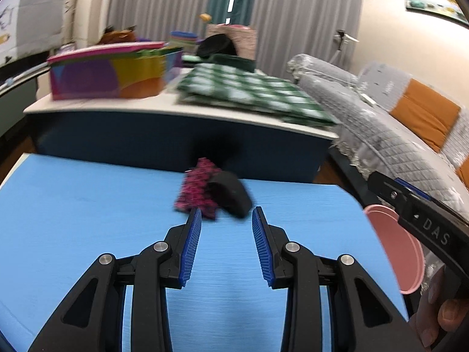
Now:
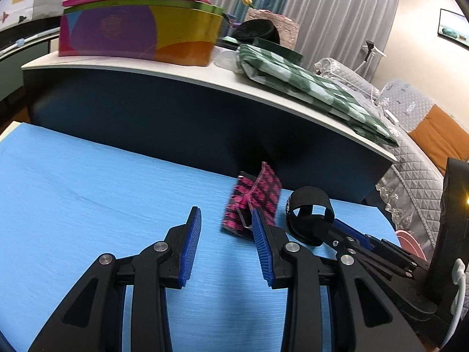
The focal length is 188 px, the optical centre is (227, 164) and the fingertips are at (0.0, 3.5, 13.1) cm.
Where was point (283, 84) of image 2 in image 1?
[208, 98]
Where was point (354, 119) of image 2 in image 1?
[278, 110]
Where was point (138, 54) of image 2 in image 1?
[108, 95]
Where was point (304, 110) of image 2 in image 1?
[226, 114]
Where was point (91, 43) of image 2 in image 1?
[74, 90]
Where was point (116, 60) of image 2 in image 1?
[93, 101]
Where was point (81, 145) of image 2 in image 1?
[79, 164]
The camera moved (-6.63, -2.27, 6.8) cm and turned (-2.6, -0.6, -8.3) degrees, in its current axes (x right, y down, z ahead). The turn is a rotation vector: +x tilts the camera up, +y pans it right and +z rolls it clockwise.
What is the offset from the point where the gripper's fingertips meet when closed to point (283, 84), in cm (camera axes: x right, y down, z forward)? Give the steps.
Match in image 1: (208, 98)
Lens distortion: too large to triangulate
Estimated depth: about 17.2 cm
Right of the camera: about 5.7 cm
Down from the camera: about -8.1 cm
Offset = (right, down, depth) - fingertips = (5.7, -8.1, 17.2) - (0.0, 3.5, 13.1) = (5.7, -11.6, 4.1) cm
Between the fingers? no
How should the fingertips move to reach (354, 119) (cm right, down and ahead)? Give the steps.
Match in image 1: (278, 110)
Lens distortion: too large to triangulate
Estimated depth: about 18.7 cm
Right of the camera: about 15.6 cm
Down from the camera: about -5.6 cm
Offset = (right, down, depth) - fingertips = (15.6, -5.6, 18.7) - (0.0, 3.5, 13.1) = (15.6, -9.1, 5.6) cm
Between the fingers? no
